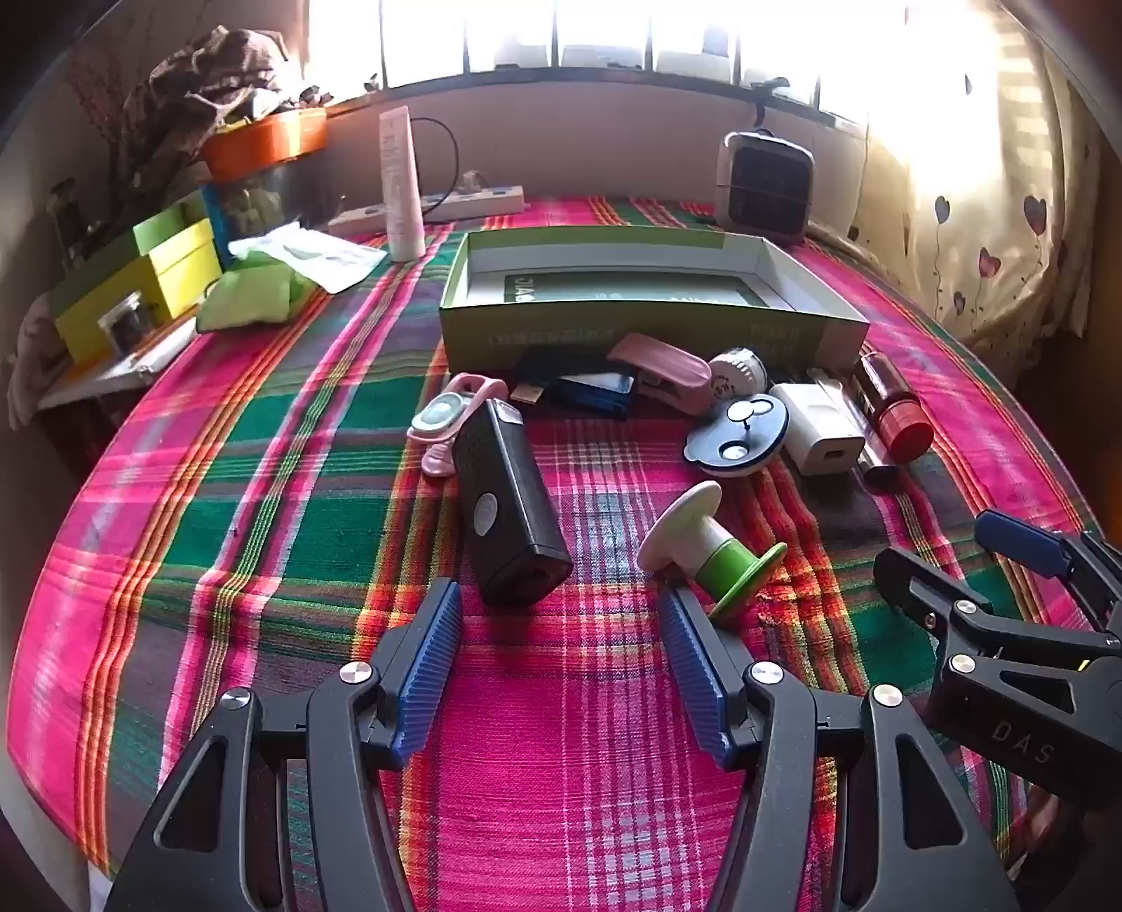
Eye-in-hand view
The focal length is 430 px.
Question: Suppose the camera sits at the origin with axes x right, y down, z forward. Where, in inches, is the black battery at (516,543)?
Answer: (-0.4, 0.7, 4.4)

Question: Give the 3D coordinates of the pink nail clipper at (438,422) relative to the camera origin, in inches, with the axis convention x right, y down, z forward.
Answer: (-1.7, -0.8, 5.8)

Question: Provide the 3D position vector of the white tube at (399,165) in the camera's frame, axes x right, y down, z forward, in inches.
Answer: (-5.2, -10.2, 10.7)

